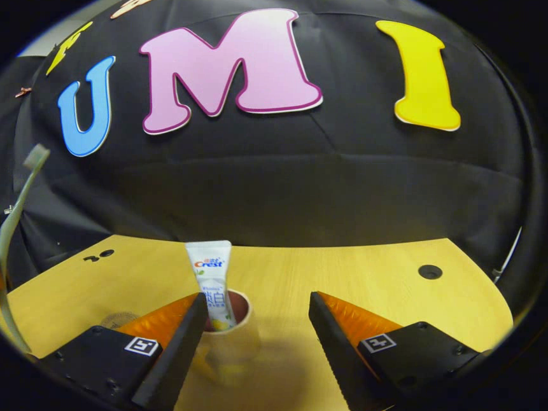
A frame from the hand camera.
The toothpaste near <214, 282> is how far from the camera (m)? -> About 0.176 m.
Which one is deeper in the image, the cup near <228, 343> or the desktop near <356, 276>? -> The desktop.
In three-dimensional space, how far apart are the desktop near <356, 276> and the toothpaste near <214, 282> (m)? -> About 0.265 m.
Figure out whether the spot at pixel <173, 286> or the spot at pixel <393, 104> is nearer the camera. -> The spot at pixel <393, 104>.
Give me the direct distance from the spot at pixel <256, 109> to the cup near <228, 343>. (Unit: m) -> About 0.386 m.
Need depth of the spot at pixel <314, 341> from the camera. (Unit: m) -> About 0.200 m.
What depth does the camera see the spot at pixel <188, 299> at (m)? -> About 0.122 m.
